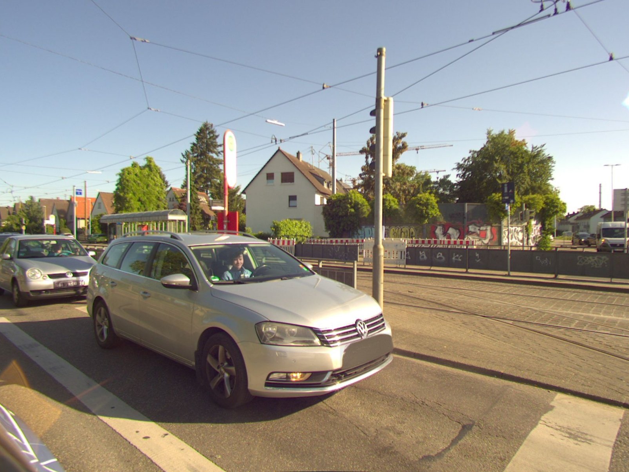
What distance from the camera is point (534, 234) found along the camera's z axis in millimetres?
29859

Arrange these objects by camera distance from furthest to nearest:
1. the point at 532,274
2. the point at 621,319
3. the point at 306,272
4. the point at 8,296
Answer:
1. the point at 532,274
2. the point at 8,296
3. the point at 621,319
4. the point at 306,272

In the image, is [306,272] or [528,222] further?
[528,222]

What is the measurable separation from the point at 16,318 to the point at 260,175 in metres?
42.1

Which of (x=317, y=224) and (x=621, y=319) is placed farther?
(x=317, y=224)

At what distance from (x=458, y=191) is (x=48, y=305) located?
51023mm

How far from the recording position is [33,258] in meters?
10.3

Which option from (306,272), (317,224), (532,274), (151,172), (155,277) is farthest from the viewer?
(151,172)

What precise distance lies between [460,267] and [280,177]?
36.1 m

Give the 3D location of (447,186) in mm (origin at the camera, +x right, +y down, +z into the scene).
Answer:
(17673, -6378, 51477)

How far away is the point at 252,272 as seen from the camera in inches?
213

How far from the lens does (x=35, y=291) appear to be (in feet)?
25.9

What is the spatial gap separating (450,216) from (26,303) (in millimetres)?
50356

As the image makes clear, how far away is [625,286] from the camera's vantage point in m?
11.0

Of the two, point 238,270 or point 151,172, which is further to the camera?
point 151,172

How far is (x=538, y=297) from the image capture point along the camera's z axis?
9.62 meters

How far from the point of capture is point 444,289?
1125cm

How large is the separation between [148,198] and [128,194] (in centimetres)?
302

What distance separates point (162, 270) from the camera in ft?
14.8

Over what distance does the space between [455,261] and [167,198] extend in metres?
72.5

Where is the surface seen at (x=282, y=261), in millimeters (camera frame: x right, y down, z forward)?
(-393, 313, 4921)

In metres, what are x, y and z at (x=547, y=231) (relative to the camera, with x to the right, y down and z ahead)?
(18.56, -0.36, 30.58)

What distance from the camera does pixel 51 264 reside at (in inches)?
340
